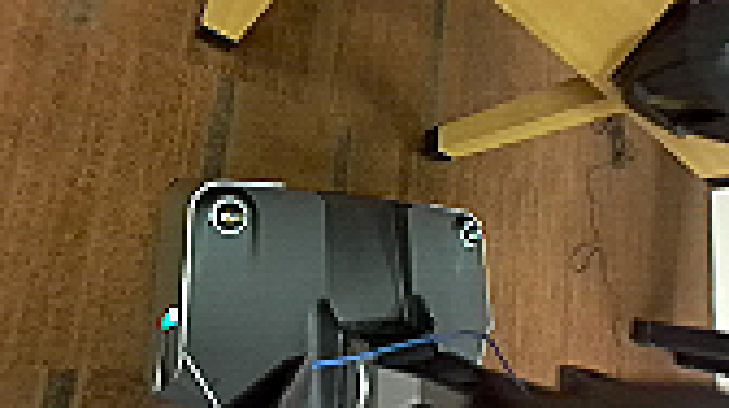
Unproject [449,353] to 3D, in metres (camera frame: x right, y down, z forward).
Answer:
(0.138, 0.245, 0.642)

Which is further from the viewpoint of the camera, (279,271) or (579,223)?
(579,223)

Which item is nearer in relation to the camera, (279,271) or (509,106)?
(279,271)

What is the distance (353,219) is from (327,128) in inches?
14.61

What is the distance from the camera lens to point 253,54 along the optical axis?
37.42 inches

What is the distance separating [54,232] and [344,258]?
20.97 inches

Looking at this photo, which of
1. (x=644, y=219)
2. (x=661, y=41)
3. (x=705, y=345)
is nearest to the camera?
(x=661, y=41)

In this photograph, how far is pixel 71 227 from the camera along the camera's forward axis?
0.73m

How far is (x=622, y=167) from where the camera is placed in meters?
1.98

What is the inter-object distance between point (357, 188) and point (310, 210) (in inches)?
16.66

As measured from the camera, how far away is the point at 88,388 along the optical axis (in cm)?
72.5

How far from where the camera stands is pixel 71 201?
2.413ft

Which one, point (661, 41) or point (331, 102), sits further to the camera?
point (331, 102)

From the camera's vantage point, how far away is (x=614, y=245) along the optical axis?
1865mm

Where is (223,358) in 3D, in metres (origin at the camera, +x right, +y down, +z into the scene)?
(-0.204, 0.223, 0.570)

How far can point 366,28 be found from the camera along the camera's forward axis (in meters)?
1.15

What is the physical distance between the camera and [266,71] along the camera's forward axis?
38.03 inches

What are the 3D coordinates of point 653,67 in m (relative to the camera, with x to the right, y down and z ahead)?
(0.402, -0.191, 0.546)

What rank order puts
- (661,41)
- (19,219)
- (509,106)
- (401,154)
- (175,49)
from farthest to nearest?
1. (401,154)
2. (509,106)
3. (175,49)
4. (19,219)
5. (661,41)

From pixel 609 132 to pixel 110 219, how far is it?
210.2 cm

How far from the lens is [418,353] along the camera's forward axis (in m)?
0.61

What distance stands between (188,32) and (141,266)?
1.692ft

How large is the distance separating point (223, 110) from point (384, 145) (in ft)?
1.50
